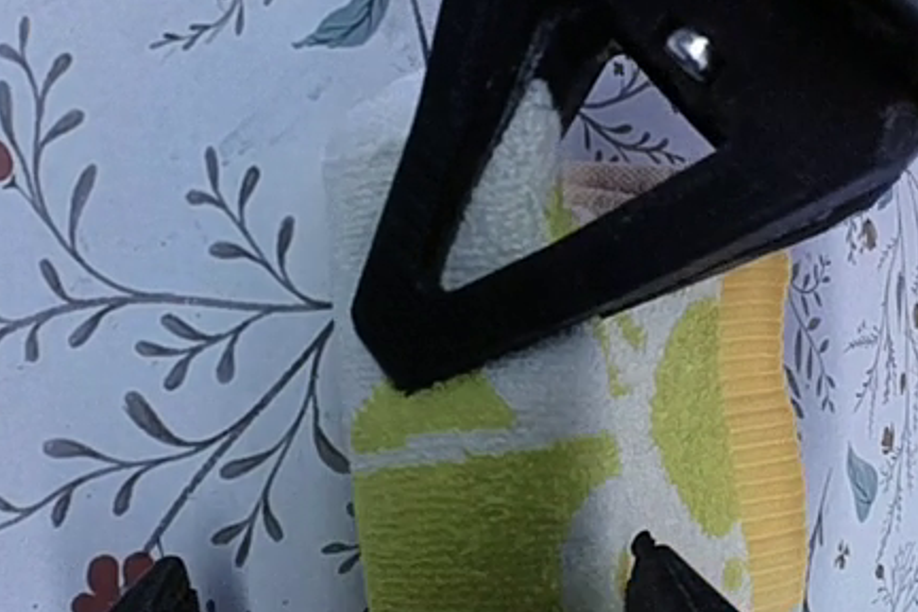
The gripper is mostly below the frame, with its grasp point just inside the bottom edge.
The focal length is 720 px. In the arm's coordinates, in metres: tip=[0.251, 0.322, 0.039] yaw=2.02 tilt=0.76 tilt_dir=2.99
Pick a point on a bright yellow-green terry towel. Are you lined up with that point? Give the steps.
Bright yellow-green terry towel: at (508, 481)
Where the gripper would land if lowered straight down: (381, 571)
Gap right in the image ≈ 0.013 m
Gap up in the image ≈ 0.015 m
Image right, in the arm's axes = (cos(yaw), sin(yaw)) = (cos(2.02), sin(2.02)) = (-0.434, 0.901)
Image up, in the arm's axes = (-sin(yaw), cos(yaw)) = (-0.901, -0.434)
Move = gap right · image right + gap up · image up = 0.013 · (-0.434, 0.901) + 0.015 · (-0.901, -0.434) = (-0.019, 0.005) m
New position = tip + move = (0.251, 0.322) + (-0.019, 0.005) = (0.232, 0.327) m
Length of the move = √((-0.019)² + 0.005²) = 0.01965 m
Lined up (within 0.02 m)? 0.01965 < 0.02, so yes
